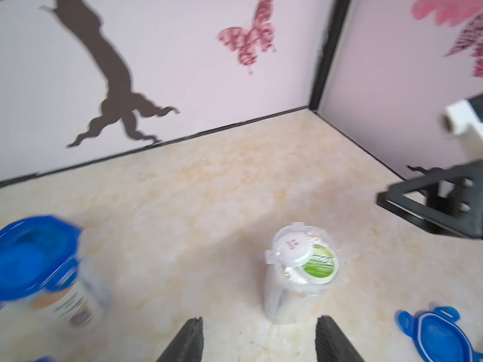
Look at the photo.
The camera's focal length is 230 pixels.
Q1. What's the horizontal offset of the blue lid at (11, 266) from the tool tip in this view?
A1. left: 22.4 cm

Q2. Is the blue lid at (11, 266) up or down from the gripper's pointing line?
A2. down

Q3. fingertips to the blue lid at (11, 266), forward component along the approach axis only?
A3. around 10.2 cm

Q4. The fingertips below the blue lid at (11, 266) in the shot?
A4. yes

